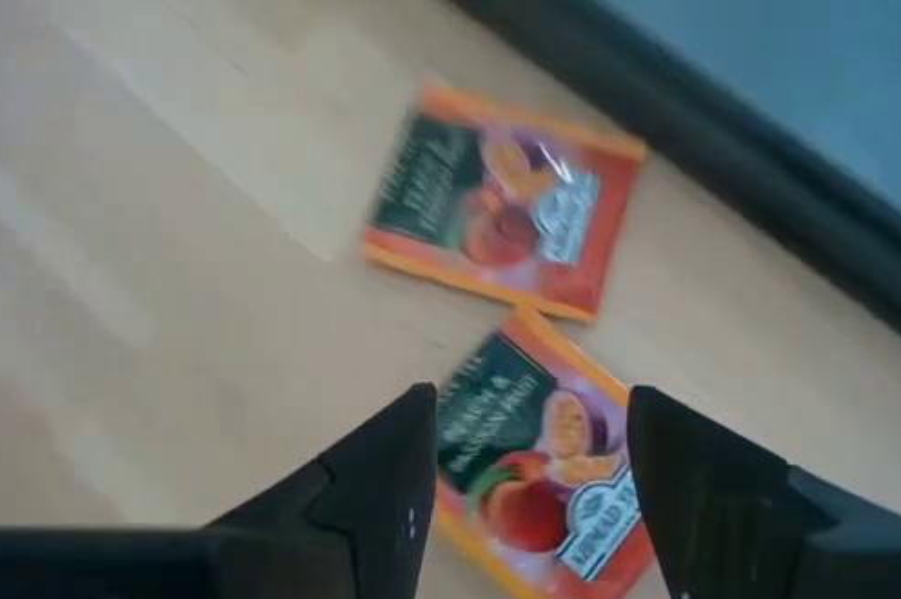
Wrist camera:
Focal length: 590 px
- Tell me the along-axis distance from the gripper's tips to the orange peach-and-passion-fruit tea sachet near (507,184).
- 9.2 cm
